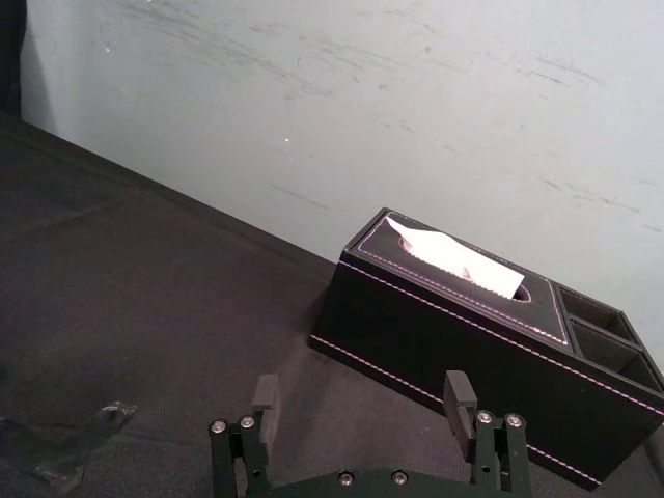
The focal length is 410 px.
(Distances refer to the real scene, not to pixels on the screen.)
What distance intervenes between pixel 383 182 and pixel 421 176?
64 millimetres

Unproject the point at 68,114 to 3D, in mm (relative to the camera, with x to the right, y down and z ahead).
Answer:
(-564, -298, 854)

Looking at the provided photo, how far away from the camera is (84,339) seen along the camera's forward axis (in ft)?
0.90

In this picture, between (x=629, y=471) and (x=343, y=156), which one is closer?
(x=629, y=471)

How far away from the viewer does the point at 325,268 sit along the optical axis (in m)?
0.46

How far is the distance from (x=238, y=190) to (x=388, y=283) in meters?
0.56

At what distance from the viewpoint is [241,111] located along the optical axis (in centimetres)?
72.1

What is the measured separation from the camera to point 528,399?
0.29m

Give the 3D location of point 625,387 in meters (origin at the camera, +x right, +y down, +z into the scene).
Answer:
(0.185, 0.085, 0.259)

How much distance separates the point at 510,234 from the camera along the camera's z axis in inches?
25.34

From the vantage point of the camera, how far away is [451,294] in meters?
0.29

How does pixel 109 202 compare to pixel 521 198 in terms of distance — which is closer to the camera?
pixel 109 202

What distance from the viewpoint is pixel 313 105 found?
0.68 meters

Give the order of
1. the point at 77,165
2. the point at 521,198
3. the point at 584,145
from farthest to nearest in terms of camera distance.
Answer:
the point at 521,198, the point at 584,145, the point at 77,165

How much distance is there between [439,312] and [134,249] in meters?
0.28

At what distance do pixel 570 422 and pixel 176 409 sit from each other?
0.26 m

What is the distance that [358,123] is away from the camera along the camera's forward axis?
661 millimetres

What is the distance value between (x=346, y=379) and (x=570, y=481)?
0.18m

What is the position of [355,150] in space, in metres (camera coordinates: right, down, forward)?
(0.032, -0.174, 0.679)

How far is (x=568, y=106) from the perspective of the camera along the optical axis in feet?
1.83

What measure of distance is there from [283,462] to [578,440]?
0.21m

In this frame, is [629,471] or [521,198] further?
[521,198]

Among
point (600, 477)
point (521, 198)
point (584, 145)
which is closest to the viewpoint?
point (600, 477)
